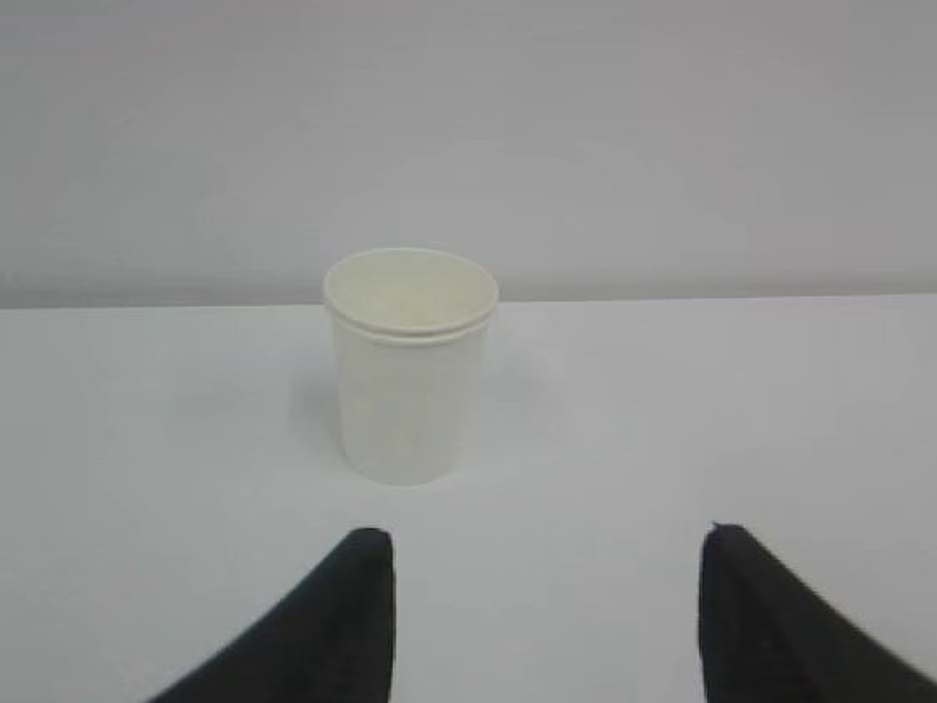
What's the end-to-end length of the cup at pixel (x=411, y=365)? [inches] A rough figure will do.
The longest measurement of the cup at pixel (x=411, y=365) is around 4 in.
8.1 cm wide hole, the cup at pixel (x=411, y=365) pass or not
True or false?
True.
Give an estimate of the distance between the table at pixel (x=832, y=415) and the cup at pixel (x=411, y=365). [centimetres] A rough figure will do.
The actual distance between the table at pixel (x=832, y=415) and the cup at pixel (x=411, y=365) is close to 25 cm.
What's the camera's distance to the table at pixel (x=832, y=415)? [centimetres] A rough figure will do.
The table at pixel (x=832, y=415) is at a depth of 45 cm.
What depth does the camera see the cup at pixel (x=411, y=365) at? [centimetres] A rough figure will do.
The cup at pixel (x=411, y=365) has a depth from the camera of 32 cm.
